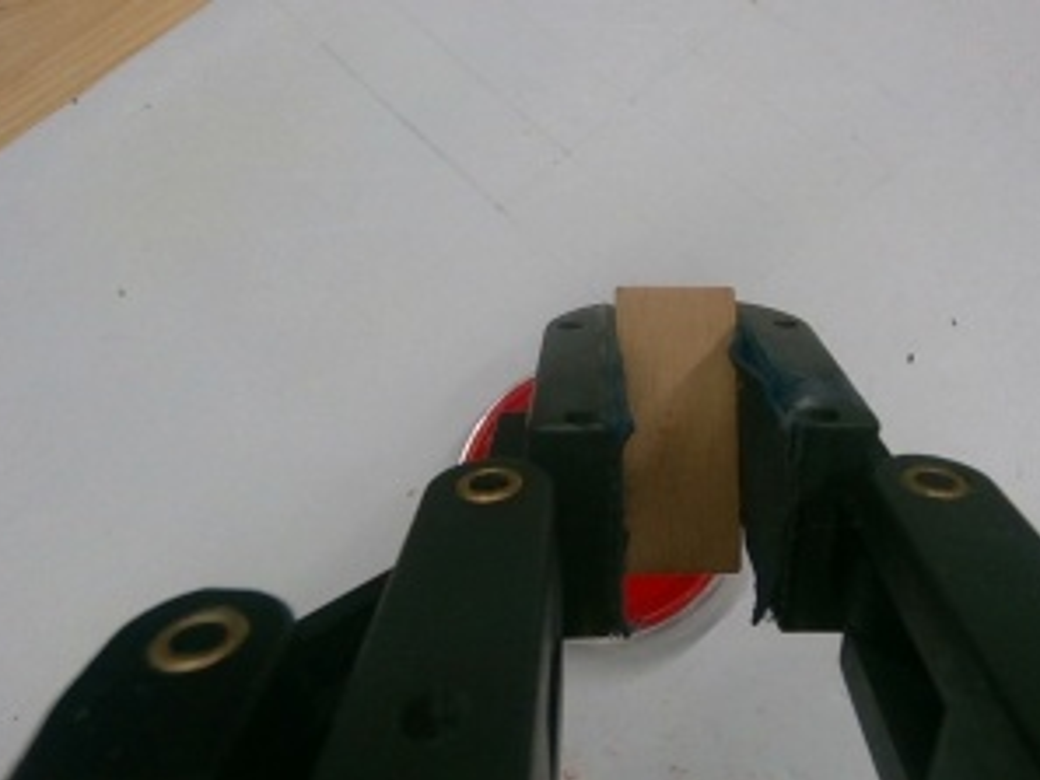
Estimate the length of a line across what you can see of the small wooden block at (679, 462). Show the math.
Real span ≈ 3.9 cm
Edges: (677, 287), (681, 570)
Apparent span = √((681 - 677)² + (570 - 287)²) = 283 px
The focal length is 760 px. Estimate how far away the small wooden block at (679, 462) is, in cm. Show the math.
Depth = focal length × real span / apparent span = 760 × 3.9 / 283 = 10.5 cm
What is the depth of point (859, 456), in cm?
8.3
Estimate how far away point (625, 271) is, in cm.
24.0
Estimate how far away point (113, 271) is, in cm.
25.4
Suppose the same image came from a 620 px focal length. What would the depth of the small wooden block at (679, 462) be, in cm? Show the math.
Depth = focal length × real span / apparent span = 620 × 3.9 / 283 = 8.5 cm
